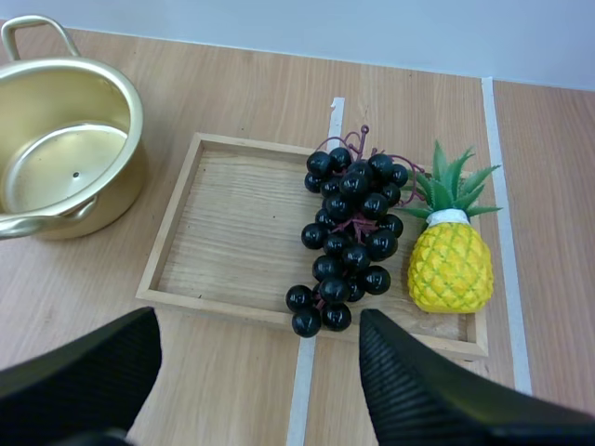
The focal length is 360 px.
How far away does the small yellow toy pineapple located at (451, 255) sit from the point where this was shot? Round it.
Answer:
~24 cm.
Less than 82 cm between the lens and the gold pot located at (64, 143)?
Answer:
Yes.
What distance is the wooden tray located at (224, 242) from the camera at? Round it.
Answer:
~31 cm.
Out of the spot at pixel (122, 70) and the spot at pixel (50, 93), which is closer in?
Answer:
The spot at pixel (50, 93).
Please give distance of the gold pot located at (64, 143) from the small yellow toy pineapple located at (451, 255). Round it.
Answer:
~36 cm.
